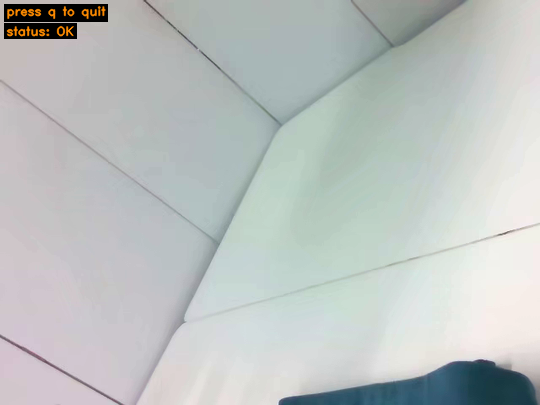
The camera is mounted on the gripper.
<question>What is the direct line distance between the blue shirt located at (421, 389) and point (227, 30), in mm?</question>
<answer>1010</answer>
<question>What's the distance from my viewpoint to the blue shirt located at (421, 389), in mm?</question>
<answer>434</answer>
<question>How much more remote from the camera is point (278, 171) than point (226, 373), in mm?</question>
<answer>399</answer>
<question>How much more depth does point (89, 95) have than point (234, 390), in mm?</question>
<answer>387</answer>
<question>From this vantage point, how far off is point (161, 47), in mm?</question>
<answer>1244</answer>
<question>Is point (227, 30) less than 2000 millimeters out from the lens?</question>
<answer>yes</answer>
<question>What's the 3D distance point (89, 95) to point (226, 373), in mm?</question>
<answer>675</answer>
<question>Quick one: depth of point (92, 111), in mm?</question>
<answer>1099</answer>
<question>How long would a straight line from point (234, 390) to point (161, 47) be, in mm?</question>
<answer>856</answer>
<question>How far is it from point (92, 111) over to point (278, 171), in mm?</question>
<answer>423</answer>
